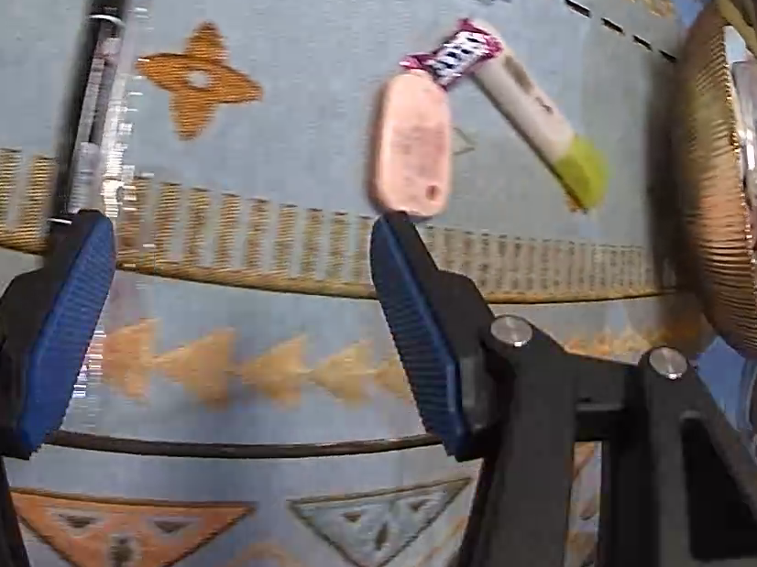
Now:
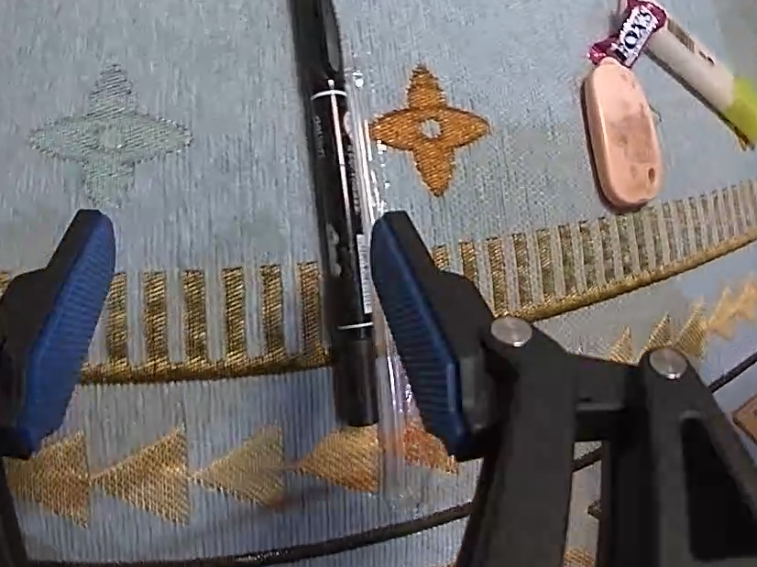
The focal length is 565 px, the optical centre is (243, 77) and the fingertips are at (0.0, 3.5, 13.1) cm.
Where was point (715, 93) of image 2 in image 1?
[546, 144]
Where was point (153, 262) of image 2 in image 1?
out of view
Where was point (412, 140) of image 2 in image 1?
[177, 83]
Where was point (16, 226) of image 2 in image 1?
out of view
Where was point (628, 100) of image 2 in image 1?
[425, 113]
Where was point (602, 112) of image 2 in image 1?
[391, 116]
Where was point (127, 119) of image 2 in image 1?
out of view
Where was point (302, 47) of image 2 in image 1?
out of view
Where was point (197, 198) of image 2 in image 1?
out of view
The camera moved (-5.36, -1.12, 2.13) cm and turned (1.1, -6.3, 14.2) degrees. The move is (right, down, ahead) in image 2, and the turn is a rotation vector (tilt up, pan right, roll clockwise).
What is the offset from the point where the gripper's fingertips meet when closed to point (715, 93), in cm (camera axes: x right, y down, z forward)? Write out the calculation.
Same point in image 1: (546, 144)
Lens distortion: too large to triangulate
Estimated depth ~ 20.1 cm
Right of the camera ~ 22.7 cm
Down from the camera ~ 0.8 cm
Offset = (right, down, depth) - fingertips = (22.7, 0.8, 20.1) - (0.0, 3.5, 13.1) = (22.7, -2.7, 7.0) cm
Between the fingers? no
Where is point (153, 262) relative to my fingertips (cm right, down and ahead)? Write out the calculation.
Same point in image 1: out of view, so can't triangulate
Estimated depth ~ 14.6 cm
Right of the camera ~ -2.4 cm
Down from the camera ~ 5.0 cm
Offset = (right, down, depth) - fingertips = (-2.4, 5.0, 14.6) - (0.0, 3.5, 13.1) = (-2.4, 1.5, 1.5) cm
Between the fingers? no
